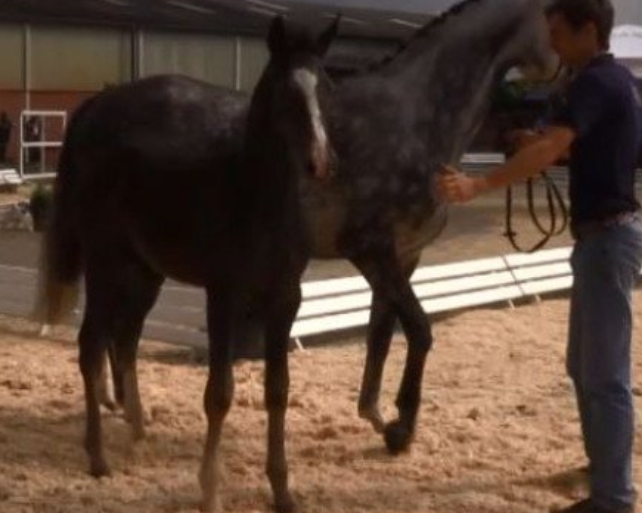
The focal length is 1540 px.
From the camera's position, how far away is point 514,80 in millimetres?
9006

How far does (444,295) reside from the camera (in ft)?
42.4

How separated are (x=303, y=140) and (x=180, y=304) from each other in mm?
5729

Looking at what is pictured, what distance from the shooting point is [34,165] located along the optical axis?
38535 millimetres

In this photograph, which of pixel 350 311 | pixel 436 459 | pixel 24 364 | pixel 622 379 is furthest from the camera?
pixel 350 311

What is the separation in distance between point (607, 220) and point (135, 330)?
7.97 feet

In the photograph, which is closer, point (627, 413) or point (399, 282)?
point (627, 413)

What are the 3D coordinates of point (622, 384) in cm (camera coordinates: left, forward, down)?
(-119, 605, 50)

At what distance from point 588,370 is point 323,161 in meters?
1.48

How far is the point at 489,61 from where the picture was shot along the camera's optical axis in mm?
7582

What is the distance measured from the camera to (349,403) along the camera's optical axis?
853 cm

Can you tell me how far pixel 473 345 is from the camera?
11016 millimetres

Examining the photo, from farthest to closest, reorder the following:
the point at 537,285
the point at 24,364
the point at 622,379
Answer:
the point at 537,285, the point at 24,364, the point at 622,379

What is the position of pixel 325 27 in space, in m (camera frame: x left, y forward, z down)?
(-0.02, 5.65, -0.84)

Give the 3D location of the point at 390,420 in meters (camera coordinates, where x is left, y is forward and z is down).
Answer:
(-0.35, 7.75, 0.83)

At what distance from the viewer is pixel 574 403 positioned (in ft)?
28.7

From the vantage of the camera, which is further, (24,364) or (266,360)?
(24,364)

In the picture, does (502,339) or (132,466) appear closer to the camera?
(132,466)

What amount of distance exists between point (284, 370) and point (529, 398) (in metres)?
3.11

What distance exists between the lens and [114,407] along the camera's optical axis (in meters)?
8.07

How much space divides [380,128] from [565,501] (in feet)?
6.50

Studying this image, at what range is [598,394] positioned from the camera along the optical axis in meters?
6.08

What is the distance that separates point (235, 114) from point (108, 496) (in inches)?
66.2
